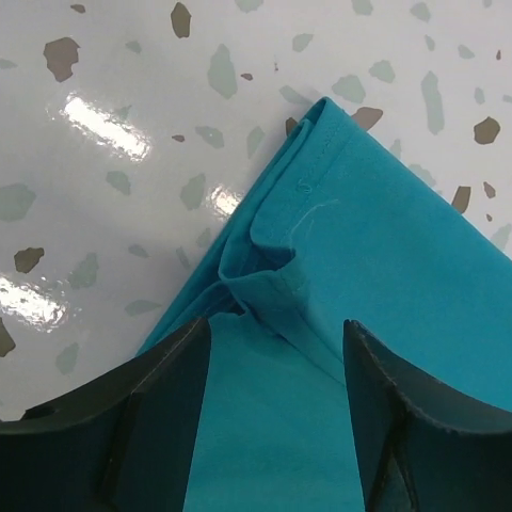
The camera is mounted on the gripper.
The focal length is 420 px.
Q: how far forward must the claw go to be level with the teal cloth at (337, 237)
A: I'd say 6.3 cm.
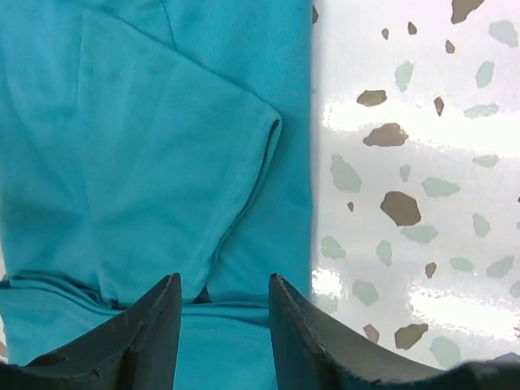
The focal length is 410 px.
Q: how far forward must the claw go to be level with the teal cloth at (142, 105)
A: I'd say 13.4 cm.
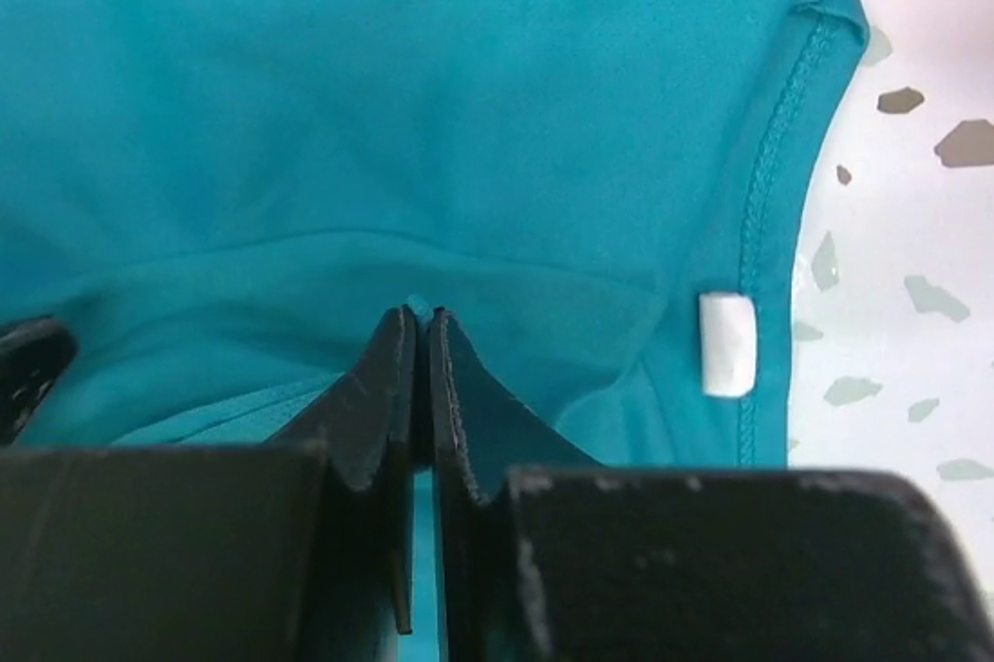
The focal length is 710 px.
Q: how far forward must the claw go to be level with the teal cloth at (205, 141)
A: I'd say 5.3 cm.
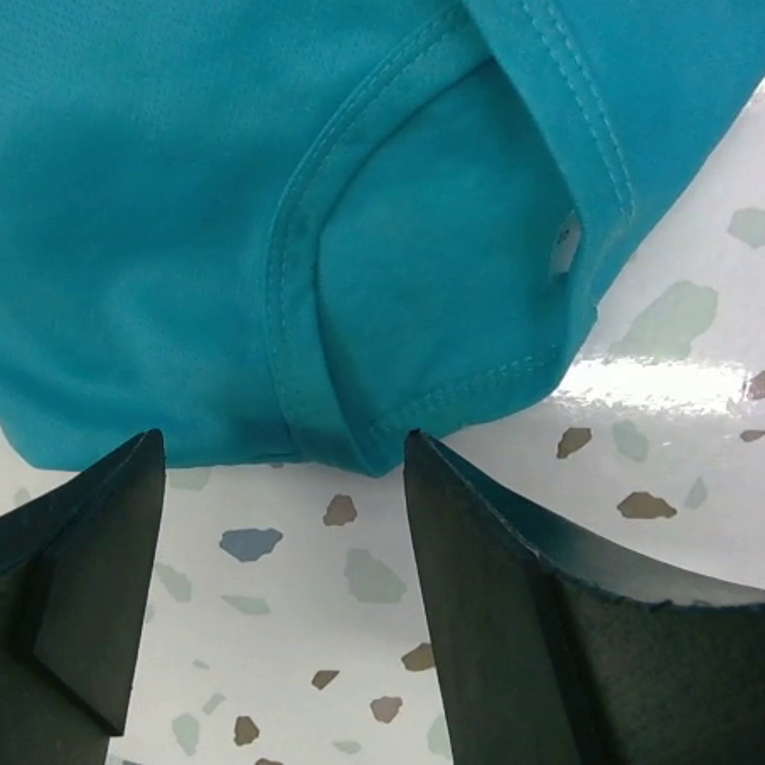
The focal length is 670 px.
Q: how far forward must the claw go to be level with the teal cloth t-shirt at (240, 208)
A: I'd say 4.5 cm.
